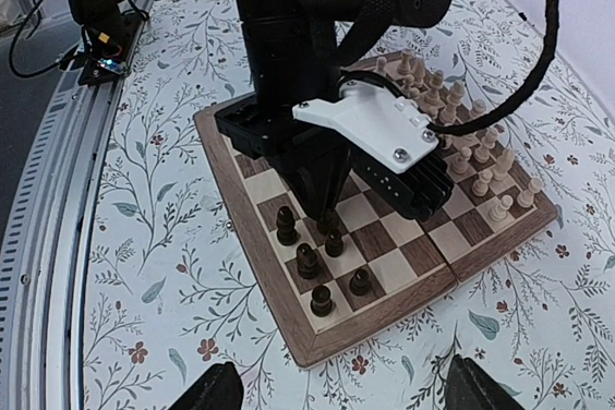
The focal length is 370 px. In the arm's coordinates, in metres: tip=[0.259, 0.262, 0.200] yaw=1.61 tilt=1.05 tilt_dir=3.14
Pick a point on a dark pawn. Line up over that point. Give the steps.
Dark pawn: at (321, 304)
Where the gripper would land: (324, 405)
Gap right in the image ≈ -0.003 m
Gap up in the image ≈ 0.069 m
Image right, in the arm's axes = (cos(yaw), sin(yaw)) = (cos(1.61), sin(1.61)) = (-0.039, 0.999)
Image up, in the arm's axes = (-sin(yaw), cos(yaw)) = (-0.999, -0.039)
Move = gap right × image right + gap up × image up = -0.003 × (-0.039, 0.999) + 0.069 × (-0.999, -0.039) = (-0.069, -0.006) m
Target = tip + move = (0.259, 0.262) + (-0.069, -0.006) = (0.190, 0.256) m
Distance to move = √((-0.069)² + (-0.006)²) = 0.069 m
Already lined up (within 0.02 m)? 0.069 ≥ 0.02, so no
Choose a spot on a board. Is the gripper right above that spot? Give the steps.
Board: at (415, 261)
Where the gripper would land: (324, 405)
Gap right in the image ≈ 0.075 m
Gap up in the image ≈ 0.112 m
Image right, in the arm's axes = (cos(yaw), sin(yaw)) = (cos(1.61), sin(1.61)) = (-0.039, 0.999)
Image up, in the arm's axes = (-sin(yaw), cos(yaw)) = (-0.999, -0.039)
Move = gap right × image right + gap up × image up = 0.075 × (-0.039, 0.999) + 0.112 × (-0.999, -0.039) = (-0.115, 0.071) m
Target = tip + move = (0.259, 0.262) + (-0.115, 0.071) = (0.144, 0.333) m
Distance to move = √((-0.115)² + 0.071²) = 0.135 m
Lined up (within 0.02 m)? 0.135 ≥ 0.02, so no
